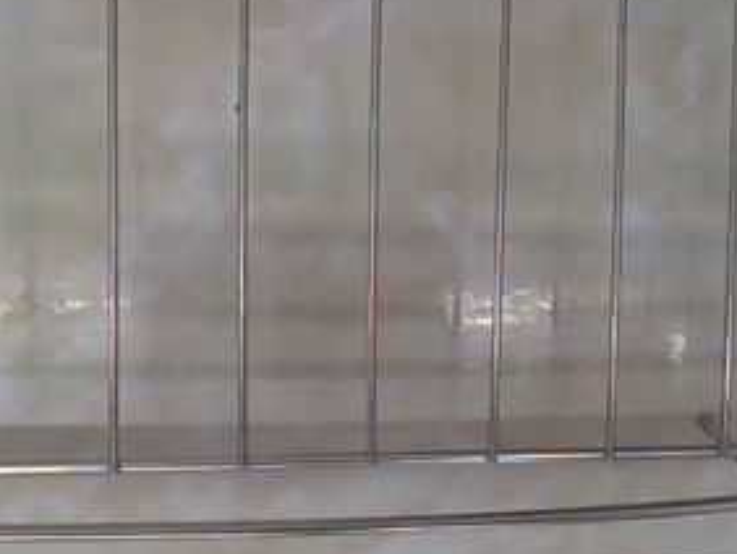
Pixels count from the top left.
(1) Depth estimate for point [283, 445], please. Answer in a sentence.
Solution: It's 27.0 cm away.
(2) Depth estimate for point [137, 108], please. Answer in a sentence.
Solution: It's 26.0 cm away.
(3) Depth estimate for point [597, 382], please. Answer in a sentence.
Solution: It's 27.7 cm away.
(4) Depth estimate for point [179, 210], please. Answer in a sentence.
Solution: It's 26.2 cm away.
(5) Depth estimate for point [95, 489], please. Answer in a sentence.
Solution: It's 26.6 cm away.
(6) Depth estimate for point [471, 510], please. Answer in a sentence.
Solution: It's 27.7 cm away.
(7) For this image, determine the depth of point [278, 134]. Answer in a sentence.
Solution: I'd estimate 26.3 cm.
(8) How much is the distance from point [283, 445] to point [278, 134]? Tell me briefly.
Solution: approx 8.0 cm
